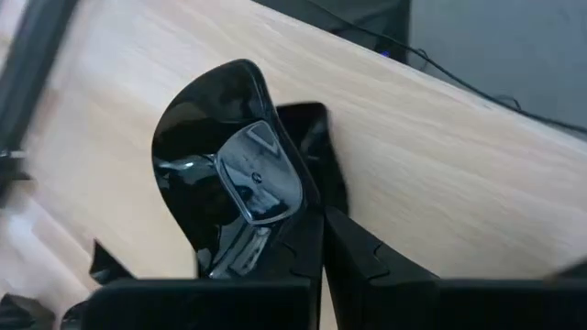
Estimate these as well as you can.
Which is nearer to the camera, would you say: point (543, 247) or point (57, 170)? Looks like point (543, 247).
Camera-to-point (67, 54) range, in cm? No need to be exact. 46 centimetres from the camera.
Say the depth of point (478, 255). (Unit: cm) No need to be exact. Around 13 centimetres.
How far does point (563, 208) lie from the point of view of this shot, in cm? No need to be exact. Around 12 centimetres.
